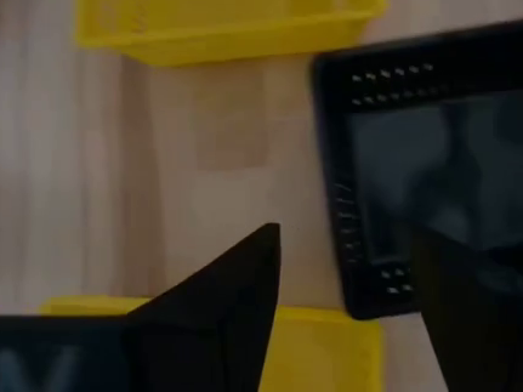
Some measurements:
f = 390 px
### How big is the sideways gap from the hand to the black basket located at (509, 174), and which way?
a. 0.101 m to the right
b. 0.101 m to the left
a

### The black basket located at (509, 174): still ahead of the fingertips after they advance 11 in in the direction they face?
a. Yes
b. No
b

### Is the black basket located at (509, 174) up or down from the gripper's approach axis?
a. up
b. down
b

